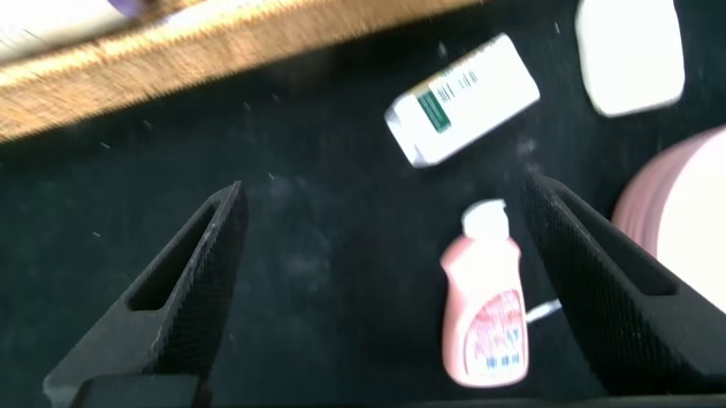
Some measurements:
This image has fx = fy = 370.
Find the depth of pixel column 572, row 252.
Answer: 9.4 cm
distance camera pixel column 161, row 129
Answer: 22.8 cm
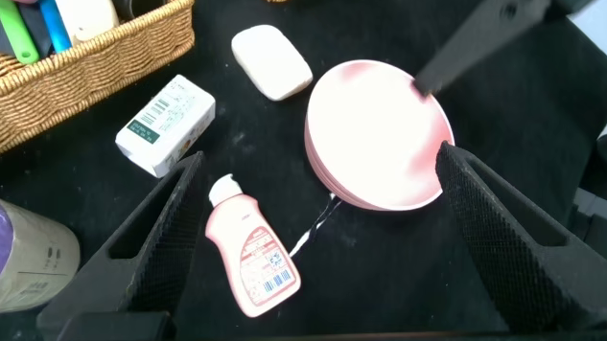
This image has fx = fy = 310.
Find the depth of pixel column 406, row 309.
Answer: 30.0 cm
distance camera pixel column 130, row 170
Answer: 26.7 cm
